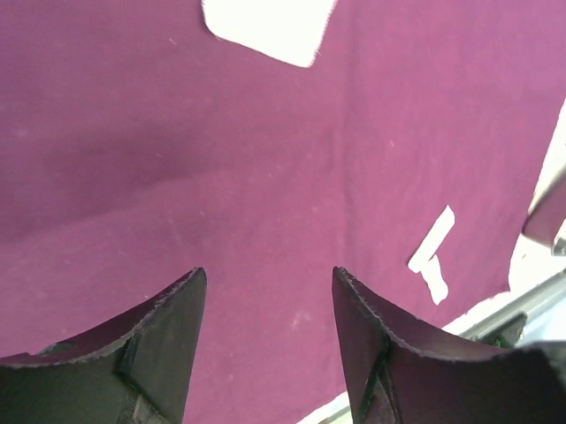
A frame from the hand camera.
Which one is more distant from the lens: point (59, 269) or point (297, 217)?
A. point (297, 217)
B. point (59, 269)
A. point (297, 217)
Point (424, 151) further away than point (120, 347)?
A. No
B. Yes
B. Yes
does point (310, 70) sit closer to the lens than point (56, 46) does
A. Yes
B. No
B. No
